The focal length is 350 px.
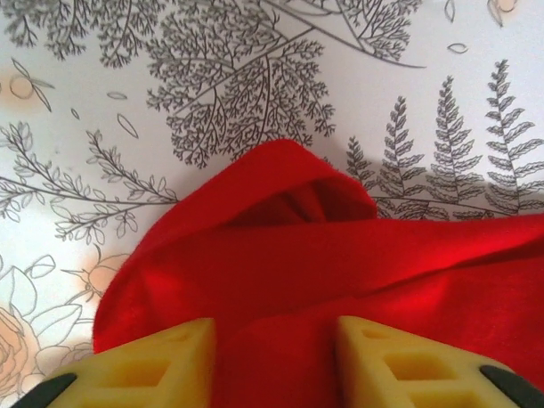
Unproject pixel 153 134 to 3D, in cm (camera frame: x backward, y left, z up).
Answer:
(-11.2, 3.9, 2.3)

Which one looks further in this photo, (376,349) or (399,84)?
(399,84)

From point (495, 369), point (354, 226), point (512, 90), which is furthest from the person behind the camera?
point (512, 90)

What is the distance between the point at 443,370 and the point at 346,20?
0.10 m

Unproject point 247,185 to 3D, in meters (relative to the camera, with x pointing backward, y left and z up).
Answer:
(-0.097, 0.007, 0.005)

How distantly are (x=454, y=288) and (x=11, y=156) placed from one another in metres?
0.15

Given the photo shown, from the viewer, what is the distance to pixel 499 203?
12.8cm

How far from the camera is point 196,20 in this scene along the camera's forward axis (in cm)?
10.7

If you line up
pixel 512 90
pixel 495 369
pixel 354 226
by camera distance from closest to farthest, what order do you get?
pixel 495 369
pixel 354 226
pixel 512 90

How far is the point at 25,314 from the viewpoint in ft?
0.39

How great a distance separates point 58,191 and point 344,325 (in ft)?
0.32

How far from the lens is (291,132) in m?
0.12

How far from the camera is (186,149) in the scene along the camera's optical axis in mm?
114

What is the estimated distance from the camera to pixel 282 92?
0.373 ft

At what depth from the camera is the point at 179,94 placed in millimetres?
111

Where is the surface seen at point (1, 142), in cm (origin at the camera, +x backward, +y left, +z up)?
(-10.8, 8.6, 1.9)

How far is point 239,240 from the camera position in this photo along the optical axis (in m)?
0.10

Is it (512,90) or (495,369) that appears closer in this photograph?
(495,369)

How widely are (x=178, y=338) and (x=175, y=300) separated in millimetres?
19

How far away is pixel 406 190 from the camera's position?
0.407 ft

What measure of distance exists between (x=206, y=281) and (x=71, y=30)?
8.6 cm

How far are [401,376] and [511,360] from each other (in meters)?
0.06
